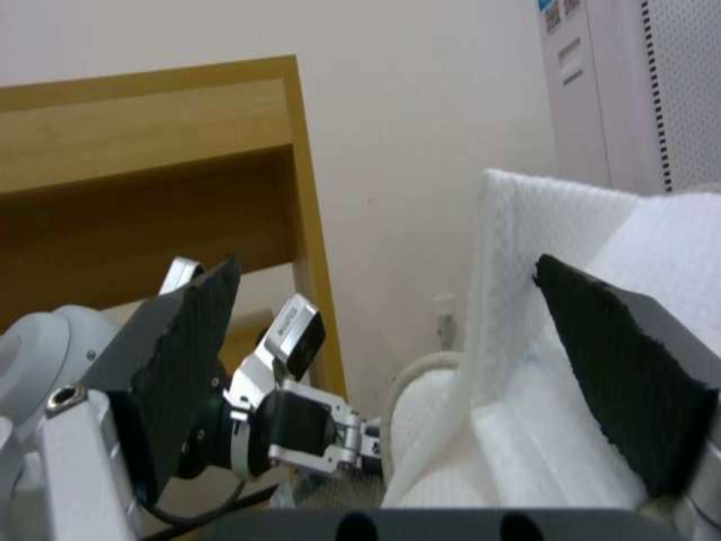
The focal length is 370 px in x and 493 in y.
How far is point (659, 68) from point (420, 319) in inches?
34.36

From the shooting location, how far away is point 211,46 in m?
1.22

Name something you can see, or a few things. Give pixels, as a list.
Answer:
- slipper (526,248)

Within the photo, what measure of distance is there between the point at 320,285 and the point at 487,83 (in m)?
1.27

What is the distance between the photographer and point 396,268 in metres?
1.38

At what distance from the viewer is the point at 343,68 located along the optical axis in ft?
4.45

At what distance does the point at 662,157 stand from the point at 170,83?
104.5 centimetres

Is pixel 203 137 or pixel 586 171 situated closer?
pixel 203 137

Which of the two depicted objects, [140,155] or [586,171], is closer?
[140,155]

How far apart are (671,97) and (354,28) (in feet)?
3.24

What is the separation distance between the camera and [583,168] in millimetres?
1041

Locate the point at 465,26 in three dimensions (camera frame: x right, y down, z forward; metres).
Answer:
(0.430, -0.749, 1.504)

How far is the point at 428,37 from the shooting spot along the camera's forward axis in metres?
1.45

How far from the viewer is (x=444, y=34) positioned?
1.47 meters

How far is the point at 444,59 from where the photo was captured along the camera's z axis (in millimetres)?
1473

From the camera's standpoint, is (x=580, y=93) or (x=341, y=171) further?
(x=341, y=171)

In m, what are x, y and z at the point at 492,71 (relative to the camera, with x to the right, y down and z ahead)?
(0.552, -0.623, 1.532)

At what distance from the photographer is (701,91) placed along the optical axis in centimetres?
88.9
